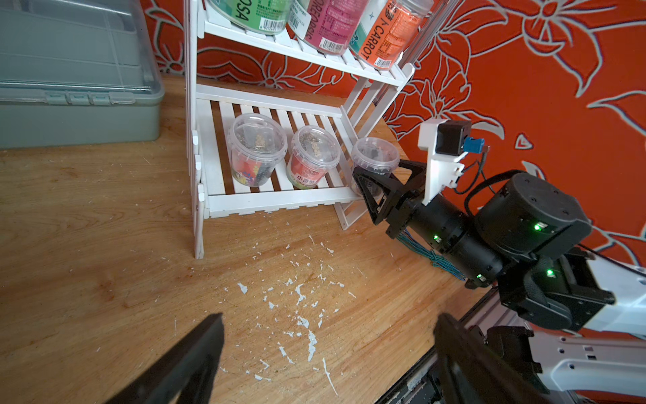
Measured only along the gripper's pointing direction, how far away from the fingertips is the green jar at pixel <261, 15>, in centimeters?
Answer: Roughly 20.1 cm.
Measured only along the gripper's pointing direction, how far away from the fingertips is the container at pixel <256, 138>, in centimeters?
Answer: Roughly 21.3 cm.
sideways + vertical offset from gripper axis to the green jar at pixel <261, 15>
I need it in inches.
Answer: Left 2.4 in, up 5.3 in.
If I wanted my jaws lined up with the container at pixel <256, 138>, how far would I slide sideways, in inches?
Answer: Left 3.3 in.
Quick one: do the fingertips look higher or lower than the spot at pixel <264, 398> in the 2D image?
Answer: Higher.
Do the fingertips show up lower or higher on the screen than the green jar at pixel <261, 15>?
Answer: Lower.
